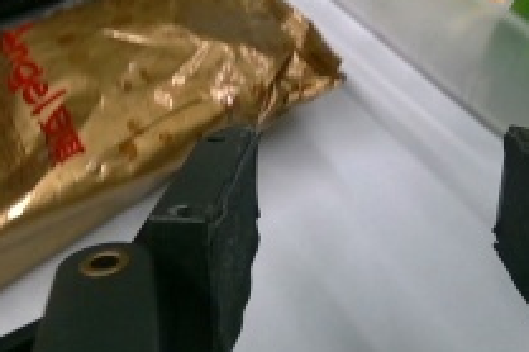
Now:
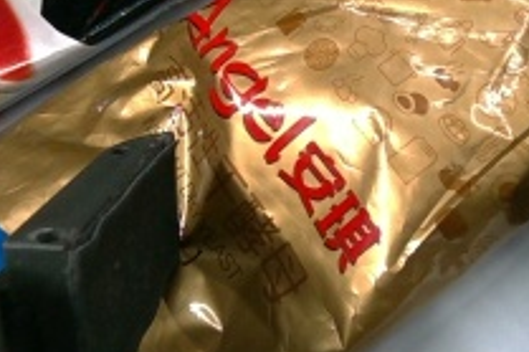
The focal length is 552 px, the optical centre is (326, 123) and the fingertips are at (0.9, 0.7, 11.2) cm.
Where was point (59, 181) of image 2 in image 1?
out of view
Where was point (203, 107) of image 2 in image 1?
out of view
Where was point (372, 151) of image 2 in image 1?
[91, 106]
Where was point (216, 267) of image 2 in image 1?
out of view
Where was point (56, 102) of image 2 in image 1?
out of view
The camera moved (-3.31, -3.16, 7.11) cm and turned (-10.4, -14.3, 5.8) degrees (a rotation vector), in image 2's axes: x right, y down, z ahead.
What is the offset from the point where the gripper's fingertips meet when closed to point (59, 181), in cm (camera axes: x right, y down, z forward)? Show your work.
In image 1: out of view, so can't triangulate
Estimated depth ~ 10.3 cm
Right of the camera = (x - centre x) * depth / focal length = (59 - 326) * 10.3 / 552 = -5.0 cm
Down from the camera = (y - centre y) * depth / focal length = (181 - 123) * 10.3 / 552 = 1.1 cm
From the fingertips = (right, down, depth) - fingertips = (-5.0, 1.1, 10.3) - (0.9, 0.7, 11.2) = (-5.9, 0.4, -0.9) cm
If I closed now, would that point be between the fingertips? no
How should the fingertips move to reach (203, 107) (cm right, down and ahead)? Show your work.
In image 1: out of view, so can't triangulate
Estimated depth ~ 10.5 cm
Right of the camera = (x - centre x) * depth / focal length = (203 - 326) * 10.5 / 552 = -2.3 cm
Down from the camera = (y - centre y) * depth / focal length = (107 - 123) * 10.5 / 552 = -0.3 cm
From the fingertips = (right, down, depth) - fingertips = (-2.3, -0.3, 10.5) - (0.9, 0.7, 11.2) = (-3.2, -1.0, -0.7) cm
If I closed now, would that point be between the fingertips? maybe
